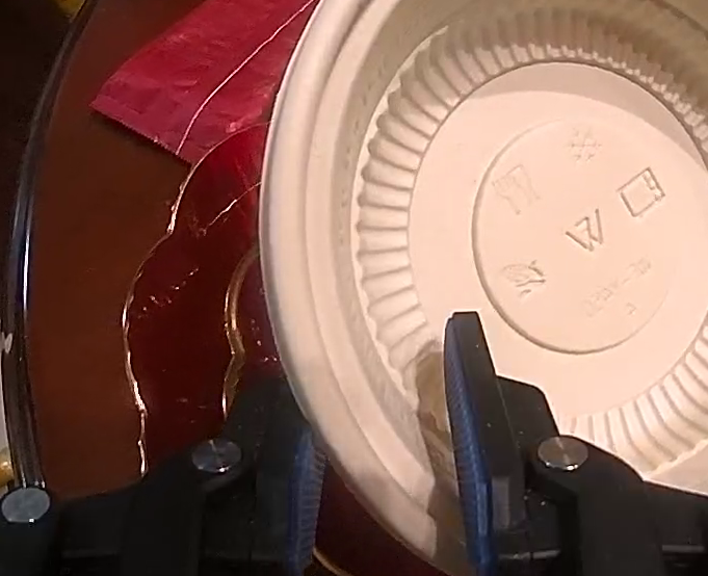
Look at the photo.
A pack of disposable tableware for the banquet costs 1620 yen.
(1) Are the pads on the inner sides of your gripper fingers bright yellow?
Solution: Blue
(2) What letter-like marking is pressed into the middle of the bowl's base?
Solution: A mark that looks like a letter W is pressed into the middle of the base.
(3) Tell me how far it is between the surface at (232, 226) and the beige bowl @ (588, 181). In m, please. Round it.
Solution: 0.10
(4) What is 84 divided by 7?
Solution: It is 12
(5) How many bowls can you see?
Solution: One
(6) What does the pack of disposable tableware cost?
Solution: It costs 1620 yen.
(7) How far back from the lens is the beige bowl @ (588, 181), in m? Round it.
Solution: 0.14
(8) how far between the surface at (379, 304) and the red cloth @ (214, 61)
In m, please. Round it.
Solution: 0.20
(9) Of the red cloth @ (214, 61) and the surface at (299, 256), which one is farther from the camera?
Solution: red cloth @ (214, 61)
